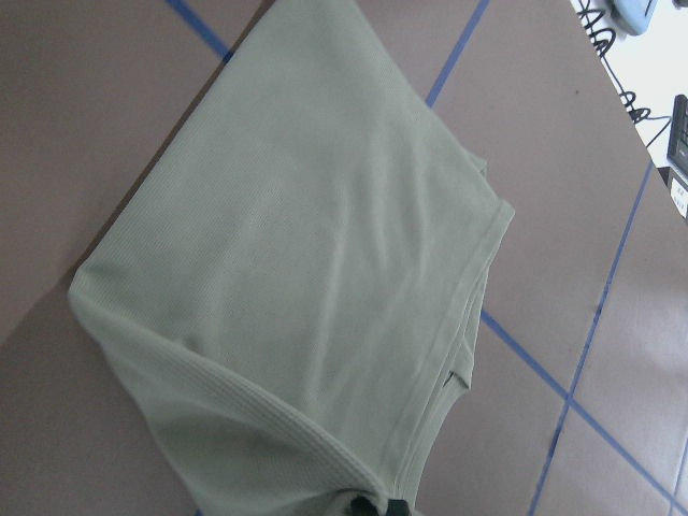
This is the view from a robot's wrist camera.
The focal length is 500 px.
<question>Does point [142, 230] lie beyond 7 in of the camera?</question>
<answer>yes</answer>
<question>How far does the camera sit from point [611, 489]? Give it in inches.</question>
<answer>28.6</answer>
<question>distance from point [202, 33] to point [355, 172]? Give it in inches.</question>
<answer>5.8</answer>
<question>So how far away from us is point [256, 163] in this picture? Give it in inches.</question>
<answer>14.0</answer>
